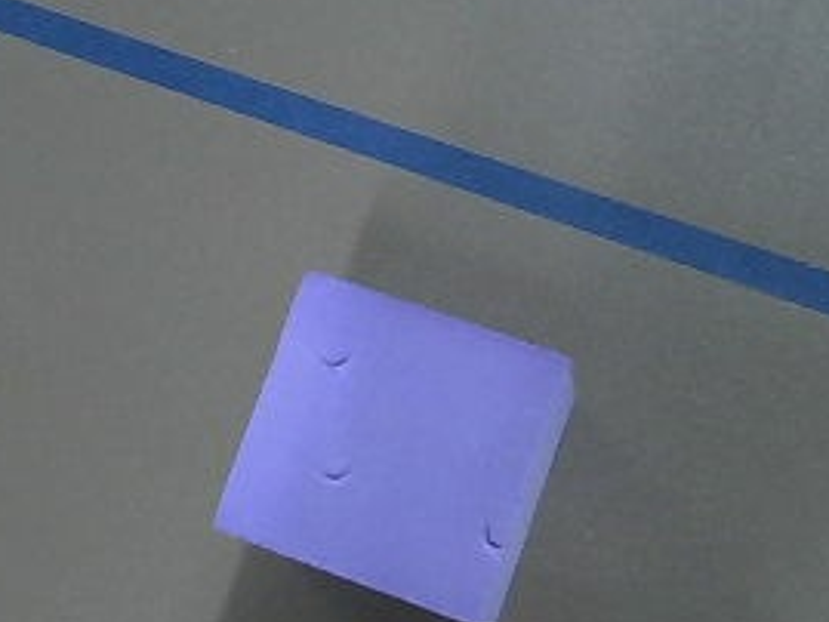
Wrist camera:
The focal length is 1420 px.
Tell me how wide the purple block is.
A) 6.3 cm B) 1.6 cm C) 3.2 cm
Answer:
A
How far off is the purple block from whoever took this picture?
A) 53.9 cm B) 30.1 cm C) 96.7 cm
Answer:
B
